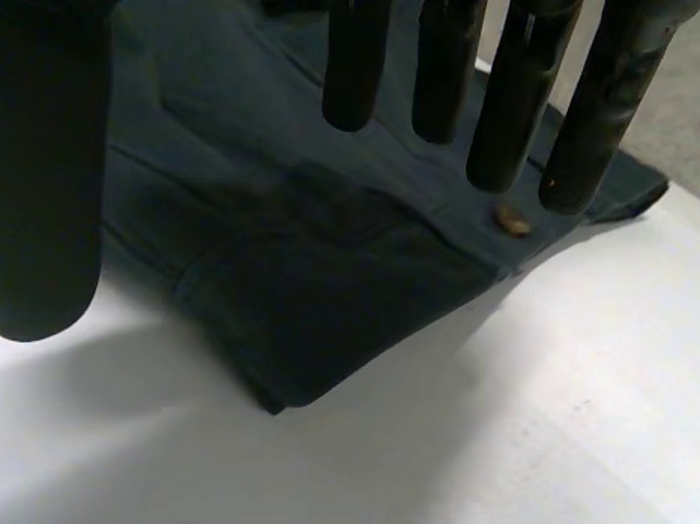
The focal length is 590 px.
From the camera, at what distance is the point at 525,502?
151 mm

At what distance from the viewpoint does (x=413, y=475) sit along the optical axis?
144 mm

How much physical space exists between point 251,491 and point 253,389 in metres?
0.028

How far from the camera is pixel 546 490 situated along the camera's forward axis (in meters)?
0.157

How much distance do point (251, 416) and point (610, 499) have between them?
0.105 metres

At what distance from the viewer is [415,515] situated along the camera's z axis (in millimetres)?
135

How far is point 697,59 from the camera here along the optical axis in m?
0.602

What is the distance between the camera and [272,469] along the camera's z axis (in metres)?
0.131

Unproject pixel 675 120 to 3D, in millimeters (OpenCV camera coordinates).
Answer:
(342, -149, 624)

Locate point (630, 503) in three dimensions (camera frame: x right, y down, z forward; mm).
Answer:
(81, 70, 167)

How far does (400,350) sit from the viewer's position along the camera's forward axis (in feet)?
0.593

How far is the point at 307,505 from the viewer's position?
0.127m
